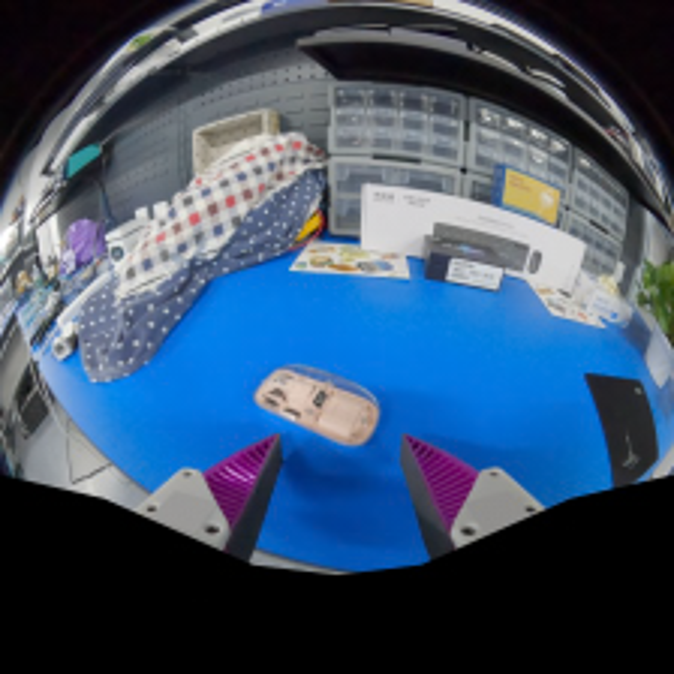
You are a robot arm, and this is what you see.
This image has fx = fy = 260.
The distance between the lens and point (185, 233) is 14 in.
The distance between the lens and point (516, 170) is 13 in.
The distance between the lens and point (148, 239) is 14 in.
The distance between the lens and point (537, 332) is 13 in.
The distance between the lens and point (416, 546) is 5 in.
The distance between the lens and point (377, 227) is 19 in.
